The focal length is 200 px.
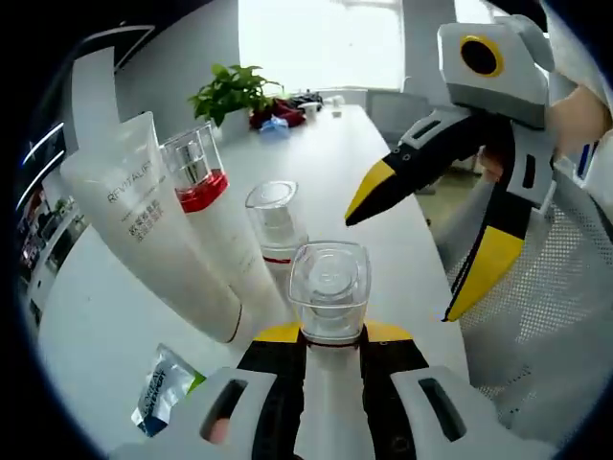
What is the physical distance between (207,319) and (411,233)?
249mm

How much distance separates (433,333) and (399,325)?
0.035 m

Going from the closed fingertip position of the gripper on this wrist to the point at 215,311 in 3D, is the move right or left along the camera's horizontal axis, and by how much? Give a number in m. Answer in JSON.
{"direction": "left", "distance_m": 0.070}

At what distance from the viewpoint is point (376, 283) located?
203 mm

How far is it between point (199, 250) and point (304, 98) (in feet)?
4.590

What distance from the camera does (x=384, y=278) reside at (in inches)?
8.13

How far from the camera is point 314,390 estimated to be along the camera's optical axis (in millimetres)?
127

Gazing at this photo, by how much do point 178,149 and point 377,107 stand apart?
1364mm

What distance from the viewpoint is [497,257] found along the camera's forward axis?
0.069m

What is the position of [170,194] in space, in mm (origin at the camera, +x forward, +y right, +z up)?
(80, -81, 22)

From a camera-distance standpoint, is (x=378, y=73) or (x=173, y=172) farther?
(x=378, y=73)

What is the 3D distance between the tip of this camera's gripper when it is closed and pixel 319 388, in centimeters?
7.1

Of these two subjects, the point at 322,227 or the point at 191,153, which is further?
the point at 322,227

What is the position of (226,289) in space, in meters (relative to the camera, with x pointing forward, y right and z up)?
(0.129, -0.071, -0.038)

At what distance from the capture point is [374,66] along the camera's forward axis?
4.782 ft

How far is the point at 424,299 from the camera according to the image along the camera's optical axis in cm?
18.2

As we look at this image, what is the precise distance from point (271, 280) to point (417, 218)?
0.711ft

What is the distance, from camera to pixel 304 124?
0.823 metres

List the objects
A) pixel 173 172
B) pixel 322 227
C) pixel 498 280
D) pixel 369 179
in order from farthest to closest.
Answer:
pixel 322 227 → pixel 369 179 → pixel 173 172 → pixel 498 280

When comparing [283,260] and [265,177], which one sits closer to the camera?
[283,260]

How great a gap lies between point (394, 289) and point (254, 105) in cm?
90.4

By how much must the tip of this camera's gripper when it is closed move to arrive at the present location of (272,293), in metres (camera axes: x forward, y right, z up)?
(0.074, -0.053, -0.009)

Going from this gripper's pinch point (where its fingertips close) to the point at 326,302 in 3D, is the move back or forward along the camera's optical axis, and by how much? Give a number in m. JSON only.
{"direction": "back", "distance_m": 0.057}

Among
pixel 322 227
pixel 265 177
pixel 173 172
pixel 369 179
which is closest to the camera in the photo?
pixel 173 172

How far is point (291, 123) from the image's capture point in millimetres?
757

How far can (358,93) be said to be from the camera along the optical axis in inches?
65.52

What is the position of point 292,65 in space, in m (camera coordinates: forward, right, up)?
(1.481, -0.341, 1.715)
